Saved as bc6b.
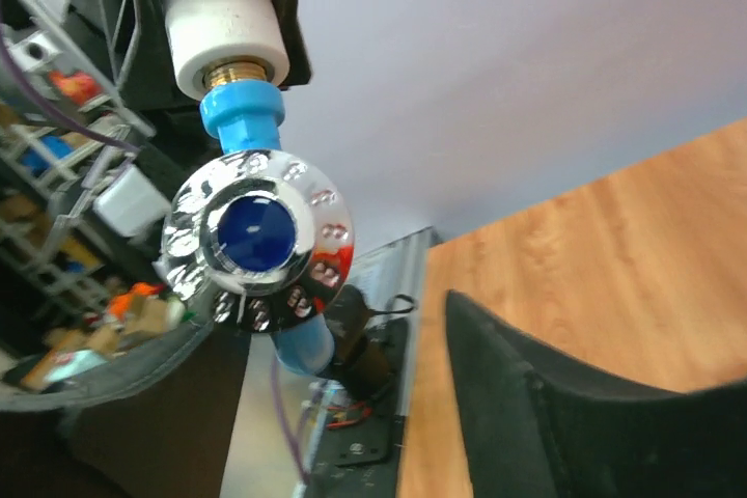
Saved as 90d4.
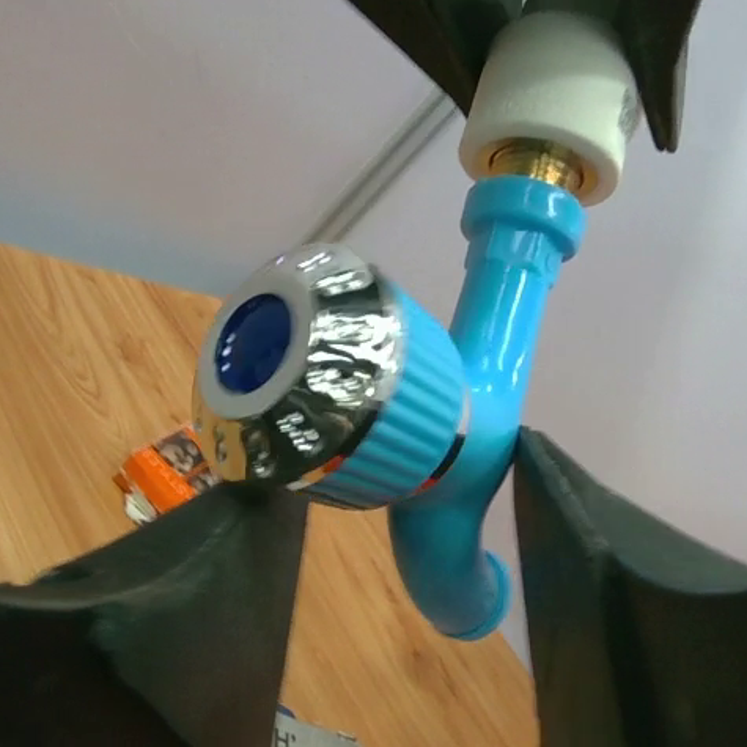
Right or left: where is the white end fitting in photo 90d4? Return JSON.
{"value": "right"}

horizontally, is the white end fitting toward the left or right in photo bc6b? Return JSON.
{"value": "left"}

